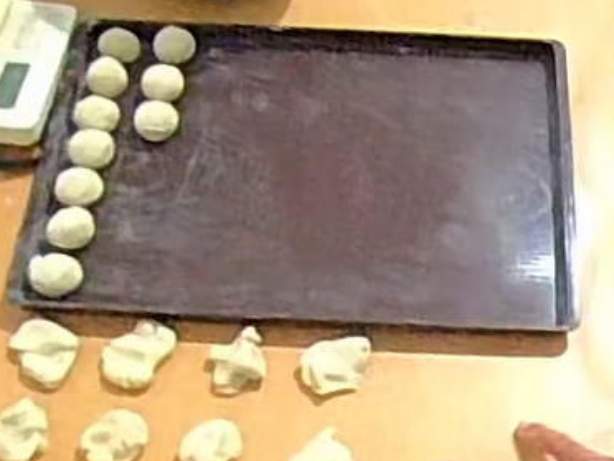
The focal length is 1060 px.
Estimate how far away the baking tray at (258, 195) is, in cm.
75.6
